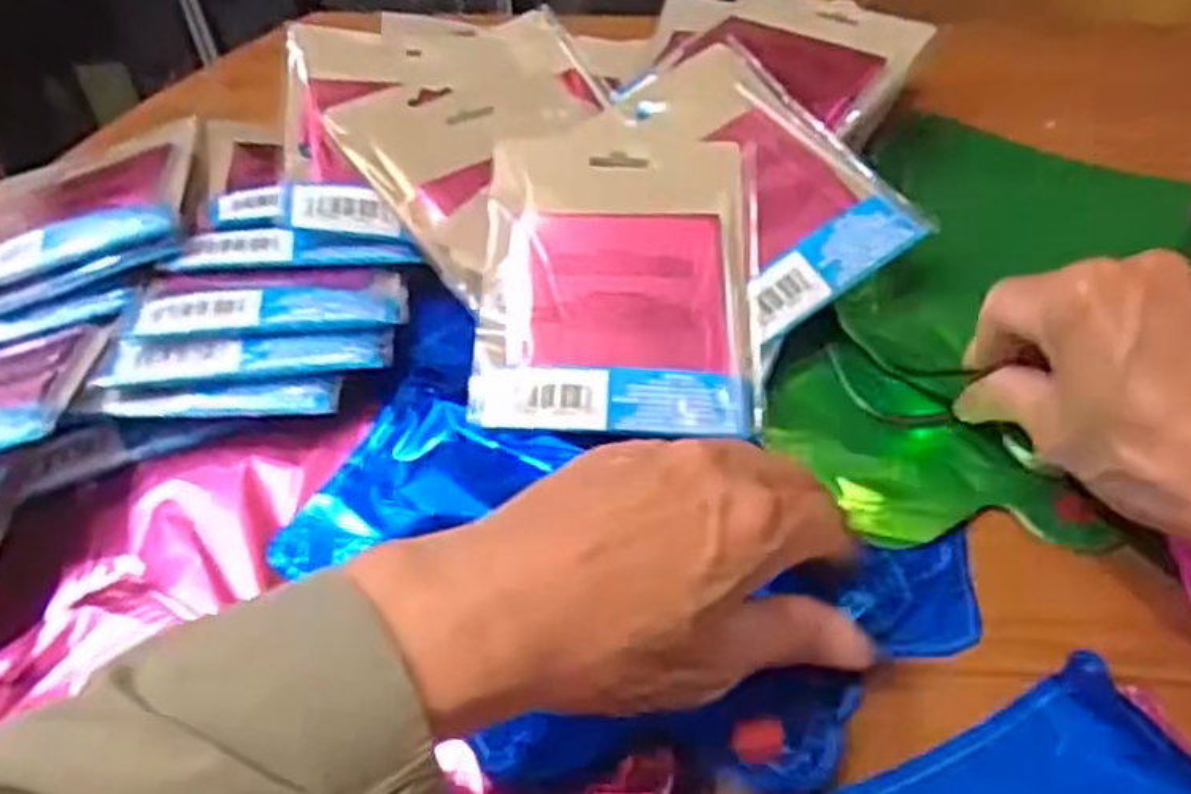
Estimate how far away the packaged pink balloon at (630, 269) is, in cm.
44.8
